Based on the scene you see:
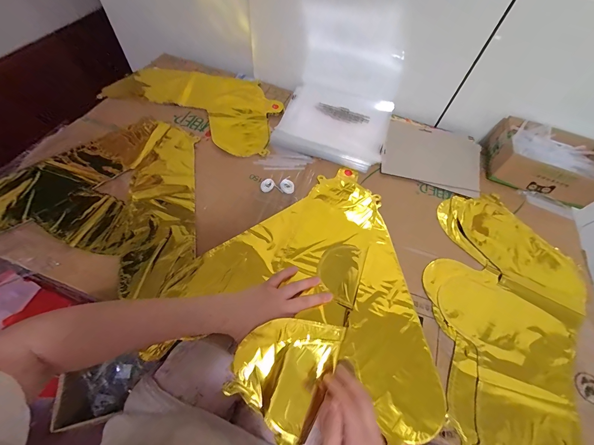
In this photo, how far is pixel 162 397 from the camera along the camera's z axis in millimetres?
426

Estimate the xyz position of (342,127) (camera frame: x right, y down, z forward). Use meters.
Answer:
(0.110, -0.229, 0.656)

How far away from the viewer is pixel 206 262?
1.360 ft

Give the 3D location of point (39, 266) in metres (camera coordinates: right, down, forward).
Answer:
(-0.383, 0.065, 0.404)

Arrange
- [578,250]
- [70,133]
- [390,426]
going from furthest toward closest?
[70,133], [578,250], [390,426]

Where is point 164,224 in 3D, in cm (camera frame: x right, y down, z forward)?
(-21.7, 0.3, 44.5)

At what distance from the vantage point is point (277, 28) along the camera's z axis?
60.5 centimetres

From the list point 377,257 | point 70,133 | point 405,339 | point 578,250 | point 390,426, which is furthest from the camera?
point 70,133

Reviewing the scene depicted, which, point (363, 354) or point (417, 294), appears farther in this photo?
point (417, 294)

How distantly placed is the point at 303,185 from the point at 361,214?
11.7 centimetres

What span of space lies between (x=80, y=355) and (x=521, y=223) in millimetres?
684

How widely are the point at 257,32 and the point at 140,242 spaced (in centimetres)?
53.3

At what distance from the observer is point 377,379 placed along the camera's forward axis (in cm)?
35.6

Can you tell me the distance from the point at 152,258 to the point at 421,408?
42.5cm

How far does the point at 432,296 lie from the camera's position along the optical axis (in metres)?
0.414

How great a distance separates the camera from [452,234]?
48.1cm

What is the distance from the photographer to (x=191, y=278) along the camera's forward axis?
40.3 centimetres

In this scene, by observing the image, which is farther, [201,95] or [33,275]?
[201,95]

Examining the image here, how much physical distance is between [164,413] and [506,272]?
1.904ft

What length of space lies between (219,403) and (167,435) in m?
0.088

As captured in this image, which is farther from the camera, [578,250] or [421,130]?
[421,130]

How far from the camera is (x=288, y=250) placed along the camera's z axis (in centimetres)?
44.1

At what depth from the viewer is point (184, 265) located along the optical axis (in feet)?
1.342
